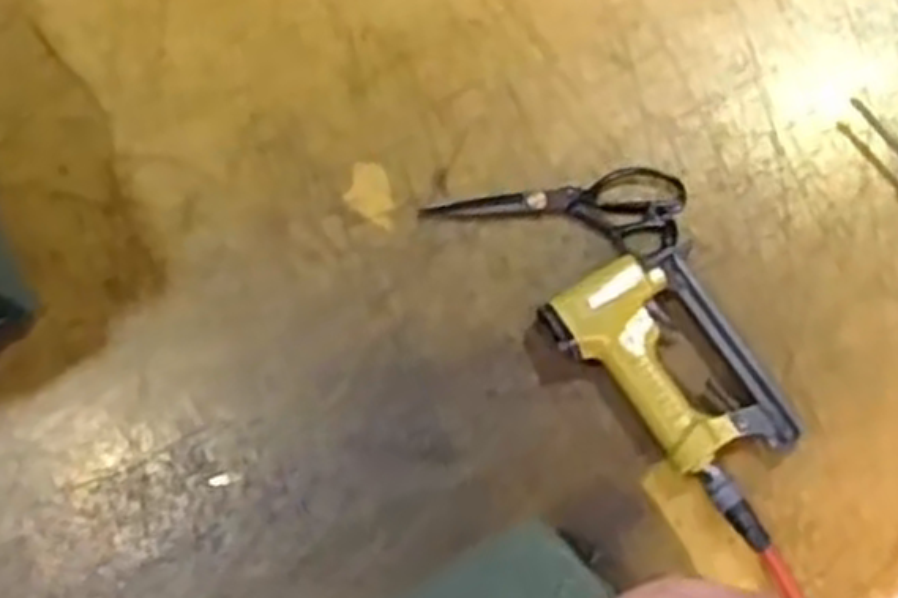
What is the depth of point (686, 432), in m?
0.89
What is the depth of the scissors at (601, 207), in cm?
98.3
